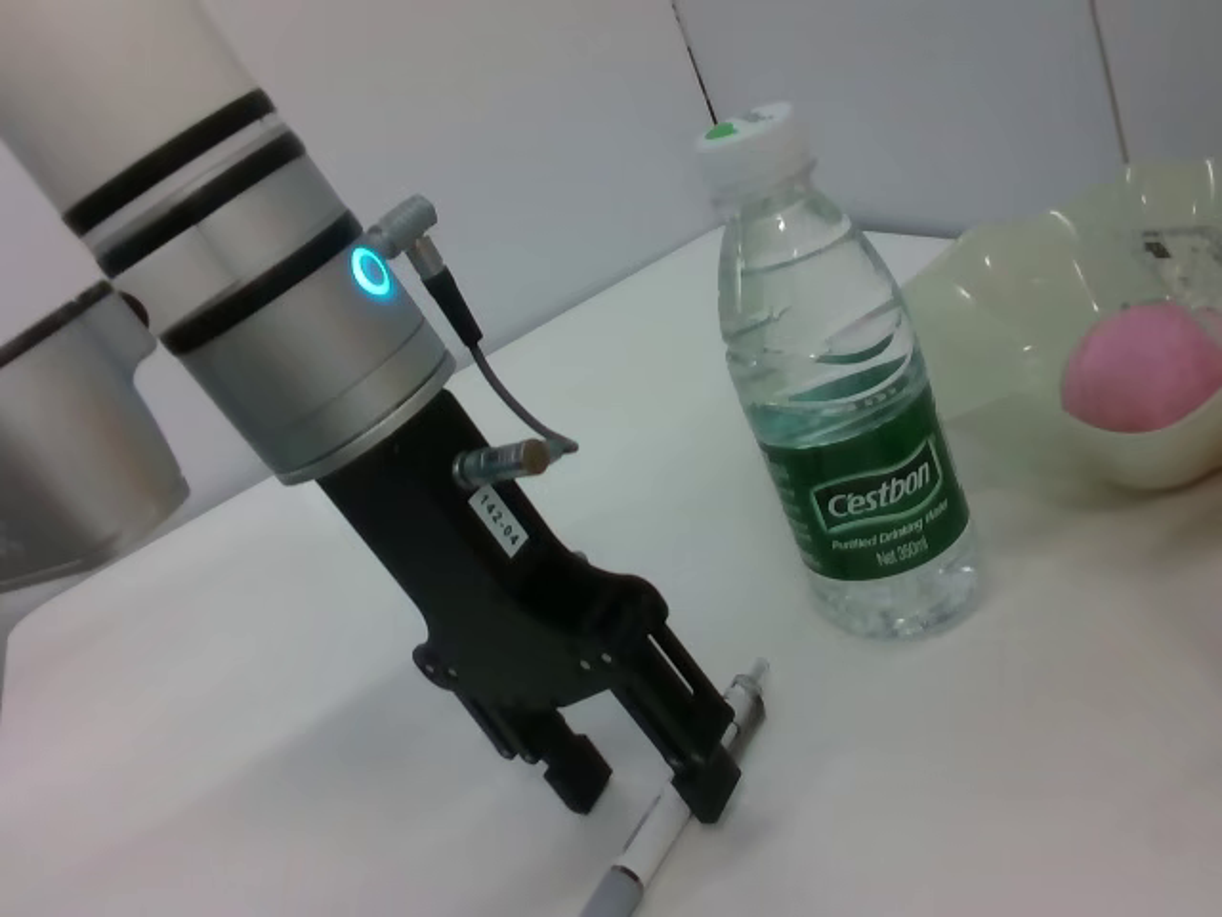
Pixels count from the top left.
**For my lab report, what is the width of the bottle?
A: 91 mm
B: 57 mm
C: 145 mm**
B

